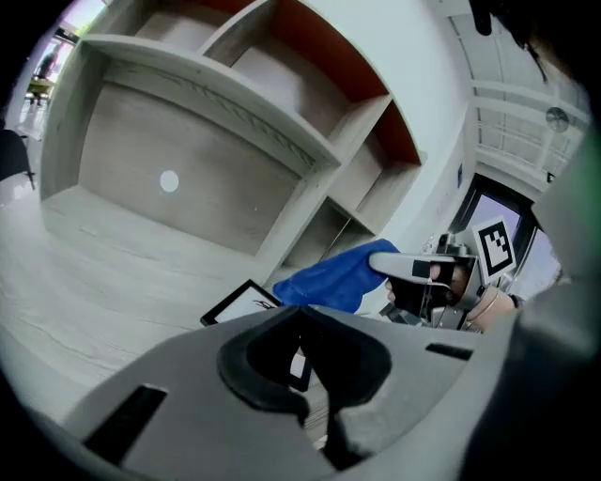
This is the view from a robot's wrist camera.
measured depth of pixel (373,240) (mm)	433
far object pixel (260,230) vs pixel (321,196)	pixel (260,230)
camera depth of pixel (255,193) (mm)	358
pixel (408,188) camera depth (mm)	383
pixel (269,197) z-depth (mm)	377
Euclidean distance pixel (321,196) to pixel (408,188) (mm)	333
measured distance pixel (260,230) to pixel (255,193) (mm)	110
pixel (239,144) camera distance (mm)	280
